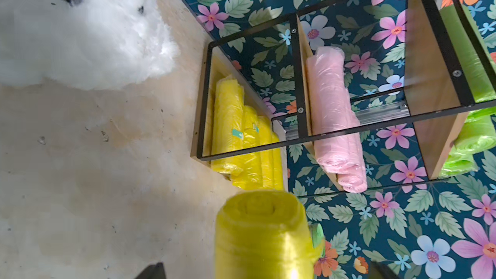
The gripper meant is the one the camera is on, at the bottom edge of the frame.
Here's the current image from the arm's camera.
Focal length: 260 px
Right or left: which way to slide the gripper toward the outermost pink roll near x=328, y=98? I'm going with right.
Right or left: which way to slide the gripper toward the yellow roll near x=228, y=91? I'm going with left.
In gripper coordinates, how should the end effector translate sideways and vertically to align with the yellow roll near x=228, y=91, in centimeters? The in-plane displacement from the gripper axis to the yellow roll near x=228, y=91 amounts to 7.1 centimeters to the left and 4.9 centimeters down.
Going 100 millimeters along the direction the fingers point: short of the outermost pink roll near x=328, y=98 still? yes
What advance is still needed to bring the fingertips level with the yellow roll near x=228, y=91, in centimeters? Around 34.4 centimeters to go.
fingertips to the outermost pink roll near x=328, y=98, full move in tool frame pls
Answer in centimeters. You'd move 7.6 centimeters to the right, 3.0 centimeters down and 26.3 centimeters forward.
